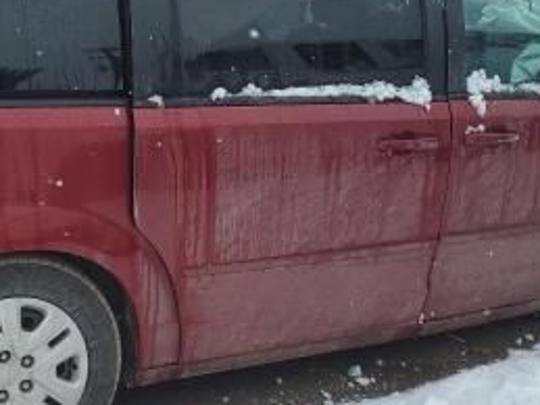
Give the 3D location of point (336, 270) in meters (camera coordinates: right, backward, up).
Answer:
(0.23, -3.43, -0.23)

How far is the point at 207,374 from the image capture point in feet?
11.9

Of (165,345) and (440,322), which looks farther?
(440,322)

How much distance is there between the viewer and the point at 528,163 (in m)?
3.78

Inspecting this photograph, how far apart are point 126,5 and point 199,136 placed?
45cm

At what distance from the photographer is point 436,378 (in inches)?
152

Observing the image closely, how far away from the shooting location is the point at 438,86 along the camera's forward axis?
3526mm

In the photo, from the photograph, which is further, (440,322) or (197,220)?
(440,322)

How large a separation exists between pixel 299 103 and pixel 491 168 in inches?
33.9

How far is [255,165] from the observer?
10.2 ft

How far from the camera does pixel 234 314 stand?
128 inches

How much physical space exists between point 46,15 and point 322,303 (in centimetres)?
139

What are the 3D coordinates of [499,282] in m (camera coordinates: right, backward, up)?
(0.88, -3.93, -0.31)

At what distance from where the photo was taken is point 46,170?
8.96 ft

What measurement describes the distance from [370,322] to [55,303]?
126 cm

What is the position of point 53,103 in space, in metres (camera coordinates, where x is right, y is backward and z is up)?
(-0.62, -2.76, 0.29)

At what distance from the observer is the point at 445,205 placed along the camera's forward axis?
142 inches

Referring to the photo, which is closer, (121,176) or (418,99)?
(121,176)

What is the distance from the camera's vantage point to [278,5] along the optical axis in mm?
3195

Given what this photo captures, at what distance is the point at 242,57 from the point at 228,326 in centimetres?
89

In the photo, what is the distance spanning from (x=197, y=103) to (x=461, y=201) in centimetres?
115
